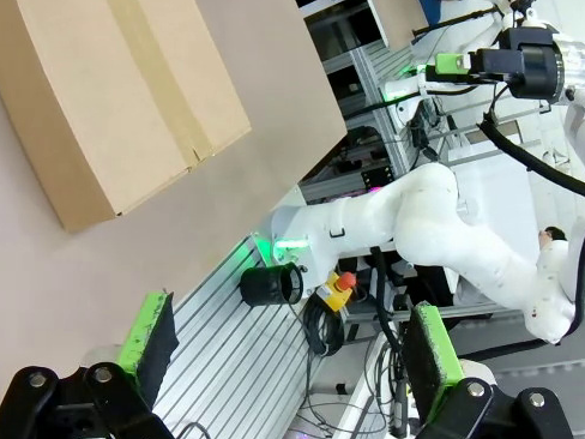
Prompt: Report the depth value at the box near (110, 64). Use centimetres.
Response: ~38.2 centimetres

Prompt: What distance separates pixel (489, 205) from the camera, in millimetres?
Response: ~1863 millimetres

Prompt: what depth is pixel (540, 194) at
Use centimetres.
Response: ~315.3 centimetres

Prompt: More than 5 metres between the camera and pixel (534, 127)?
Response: no

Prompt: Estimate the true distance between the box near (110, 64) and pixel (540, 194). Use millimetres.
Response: ~3538 millimetres

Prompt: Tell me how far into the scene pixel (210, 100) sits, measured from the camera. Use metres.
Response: ~0.499 metres

